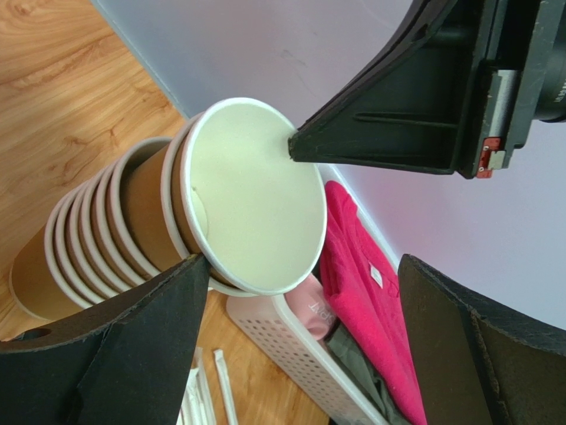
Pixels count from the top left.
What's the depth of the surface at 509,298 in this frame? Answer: It's 57.6 centimeters away.
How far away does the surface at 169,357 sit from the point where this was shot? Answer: It's roughly 10.9 centimeters from the lens.
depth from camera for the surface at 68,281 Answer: Its depth is about 20.6 centimeters.
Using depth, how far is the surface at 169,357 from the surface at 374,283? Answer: It comes to 39.2 centimeters.
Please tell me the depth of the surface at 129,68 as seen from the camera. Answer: 43.0 centimeters from the camera.
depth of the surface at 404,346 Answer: I'd say 45.6 centimeters.
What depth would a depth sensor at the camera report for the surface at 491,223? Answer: Depth: 51.2 centimeters.
